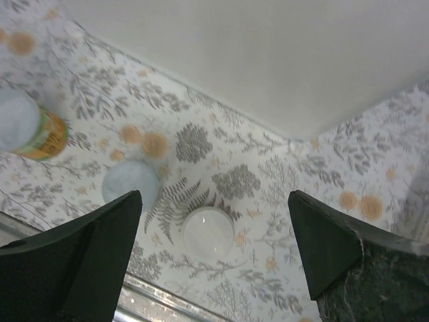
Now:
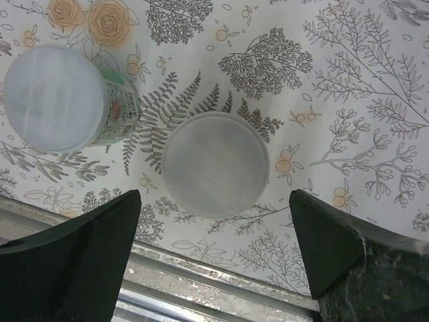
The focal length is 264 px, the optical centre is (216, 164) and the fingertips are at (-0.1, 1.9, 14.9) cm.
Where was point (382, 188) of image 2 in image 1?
[293, 260]
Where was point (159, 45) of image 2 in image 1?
[180, 161]
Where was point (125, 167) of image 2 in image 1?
[145, 228]
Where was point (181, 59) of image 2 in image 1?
[191, 171]
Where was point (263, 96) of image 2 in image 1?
[233, 198]
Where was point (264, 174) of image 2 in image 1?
[232, 242]
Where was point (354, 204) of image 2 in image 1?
[277, 267]
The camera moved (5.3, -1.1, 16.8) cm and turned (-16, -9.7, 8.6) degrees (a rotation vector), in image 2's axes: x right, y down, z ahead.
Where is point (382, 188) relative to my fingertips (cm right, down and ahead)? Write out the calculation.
In image 1: (293, 260)
Lens distortion: small
Corrected for the turn = (293, 260) rotated by (16, 9.7, -8.6) degrees = (347, 170)
Shift in x = 347 - 382 = -35 px
Pixels from centre = 347 - 216 = 131 px
Depth = (focal length × move right - pixels from centre × move ahead) / shift = (264 × 5.3 - 131 × 16.8) / (-35) = (1399.2 - 2200.8) / (-35) = -801.6 / (-35) = 22.9 cm
Right of the camera ≈ 14.6 cm
Down from the camera ≈ 2.2 cm
Offset = (right, down, depth) - fingertips = (14.6, 2.2, 22.9) - (-0.1, 1.9, 14.9) = (14.7, 0.3, 8.0) cm
Between the fingers? no
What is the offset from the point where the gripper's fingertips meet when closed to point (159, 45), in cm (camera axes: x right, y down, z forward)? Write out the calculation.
In image 1: (180, 161)
Lens distortion: small
Corrected for the turn = (180, 161) rotated by (16, 9.7, -8.6) degrees = (219, 88)
Shift in x = 219 - 159 = 60 px
Pixels from centre = 219 - 216 = 3 px
Depth = (focal length × move right - pixels from centre × move ahead) / shift = (264 × 5.3 - 3 × 16.8) / 60 = (1399.2 - 50.4) / 60 = 1348.8 / 60 = 22.5 cm
Right of the camera = (x - centre x) × depth / focal length = (159 - 216) × 22.5 / 264 = -4.9 cm
Down from the camera = (y - centre y) × depth / focal length = (45 - 164) × 22.5 / 264 = -10.1 cm
Offset = (right, down, depth) - fingertips = (-4.9, -10.1, 22.5) - (-0.1, 1.9, 14.9) = (-4.8, -12.0, 7.6) cm
Between the fingers? no
